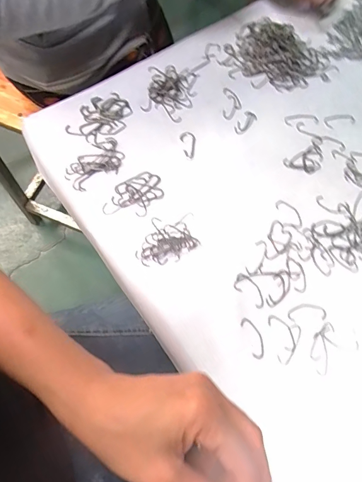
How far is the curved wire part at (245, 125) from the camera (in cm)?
44.0
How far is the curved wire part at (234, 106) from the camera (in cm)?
45.1
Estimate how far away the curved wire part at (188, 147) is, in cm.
42.5
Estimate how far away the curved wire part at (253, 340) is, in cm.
34.9
